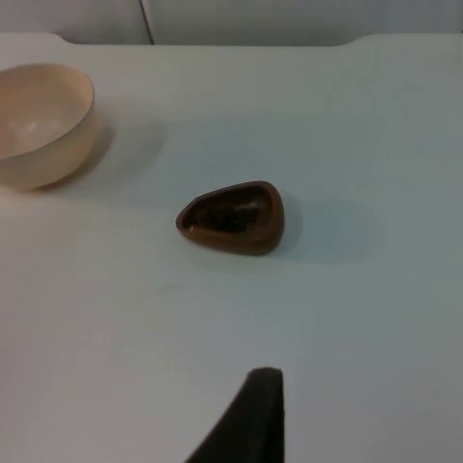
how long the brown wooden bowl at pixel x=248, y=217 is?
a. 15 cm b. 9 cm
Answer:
b. 9 cm
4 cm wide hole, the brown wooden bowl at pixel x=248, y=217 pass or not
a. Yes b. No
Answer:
b. No
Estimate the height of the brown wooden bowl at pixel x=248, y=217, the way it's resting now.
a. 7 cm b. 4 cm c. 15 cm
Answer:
b. 4 cm
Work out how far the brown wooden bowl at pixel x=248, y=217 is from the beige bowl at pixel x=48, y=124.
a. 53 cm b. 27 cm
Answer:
b. 27 cm
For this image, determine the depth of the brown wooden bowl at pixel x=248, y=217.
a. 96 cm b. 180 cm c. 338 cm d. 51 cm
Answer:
d. 51 cm
